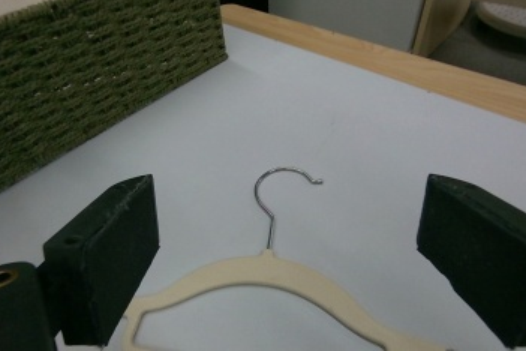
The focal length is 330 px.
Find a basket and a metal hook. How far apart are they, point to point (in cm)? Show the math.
Basket: pixel (53, 69), depth ≈ 26.5 cm
Metal hook: pixel (315, 182), depth ≈ 25.5 cm
Offset across the image ≈ 23.1 cm
Depth offset = 26.5 − 25.5 = 1.0 cm
Distance = √(offset across the image² + depth offset²) = √(23.1² + 1.0²) = 23.1 cm
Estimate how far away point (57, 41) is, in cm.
25.8
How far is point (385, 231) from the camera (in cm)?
22.2
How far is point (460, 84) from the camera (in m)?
0.355
